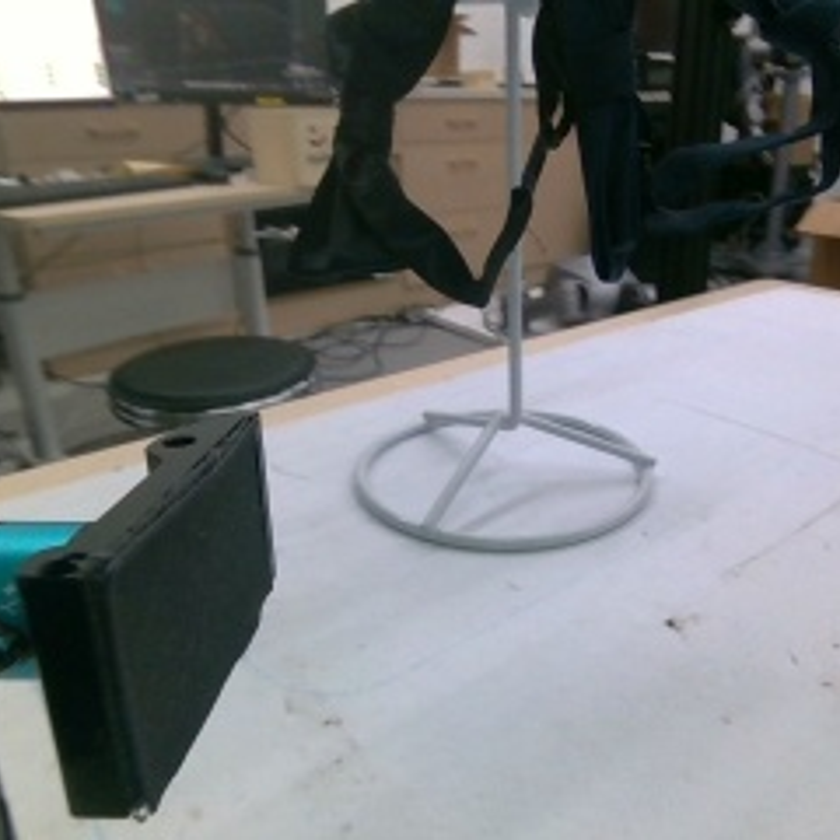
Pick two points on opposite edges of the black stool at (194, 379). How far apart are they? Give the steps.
Actual size: about 30.0 cm
Edge pixels: (110, 398), (312, 355)
Apparent size = sqrt((312 - 110)^2 + (398 - 355)^2) = 207 px
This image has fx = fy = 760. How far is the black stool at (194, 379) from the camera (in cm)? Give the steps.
Distance from the camera = focal length * actual size / apparent size = 760 * 30.0 / 207 = 110.1 cm
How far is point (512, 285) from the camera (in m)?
0.314
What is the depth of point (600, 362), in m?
0.508
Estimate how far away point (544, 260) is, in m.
3.280
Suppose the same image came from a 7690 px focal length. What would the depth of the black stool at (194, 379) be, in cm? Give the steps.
Distance from the camera = focal length * actual size / apparent size = 7690 * 30.0 / 207 = 1114.5 cm
